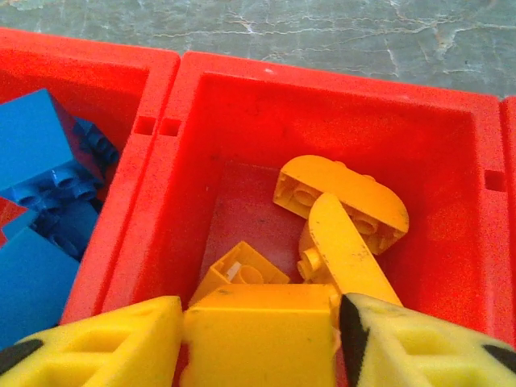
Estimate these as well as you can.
<question>how much to move the arm left or right and up or down so it lines up with the arch
Tell me briefly.</question>
<answer>About 1.5 in to the right and 0.3 in up.</answer>
<question>How far away from the fingertips is the yellow brick? Tell me briefly.</question>
<answer>Roughly 0.4 in.</answer>
<question>how far is the arch in front of gripper along the direction its pointing
Tell me briefly.</question>
<answer>Looks like 2.6 in.</answer>
